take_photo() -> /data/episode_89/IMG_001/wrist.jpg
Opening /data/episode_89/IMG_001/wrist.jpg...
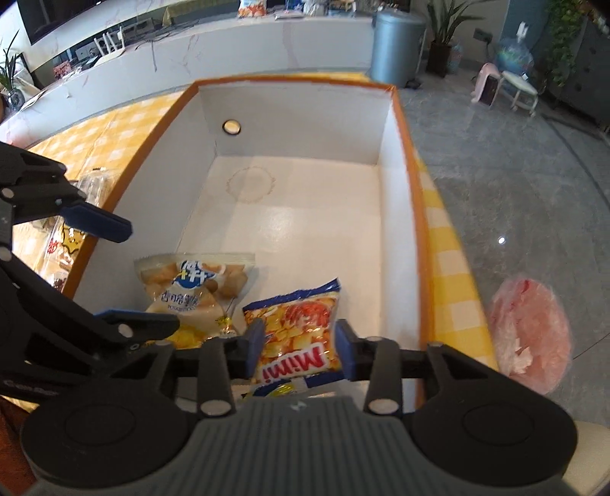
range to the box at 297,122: 288 millimetres
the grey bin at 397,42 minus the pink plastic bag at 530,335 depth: 591 millimetres
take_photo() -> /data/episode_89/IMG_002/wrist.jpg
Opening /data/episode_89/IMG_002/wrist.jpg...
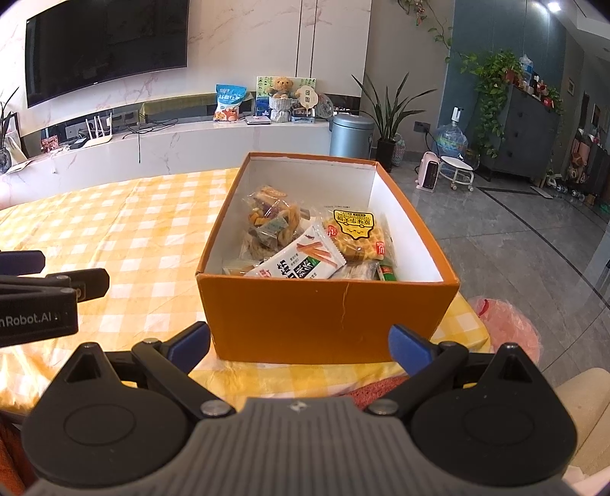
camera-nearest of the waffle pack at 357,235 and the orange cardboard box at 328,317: The orange cardboard box
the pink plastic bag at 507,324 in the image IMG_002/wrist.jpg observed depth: 529 millimetres
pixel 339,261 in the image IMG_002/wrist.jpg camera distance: 337 millimetres
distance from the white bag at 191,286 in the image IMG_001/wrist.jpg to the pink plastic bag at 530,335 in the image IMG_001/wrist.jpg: 582 millimetres
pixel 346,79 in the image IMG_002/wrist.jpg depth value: 1647 millimetres
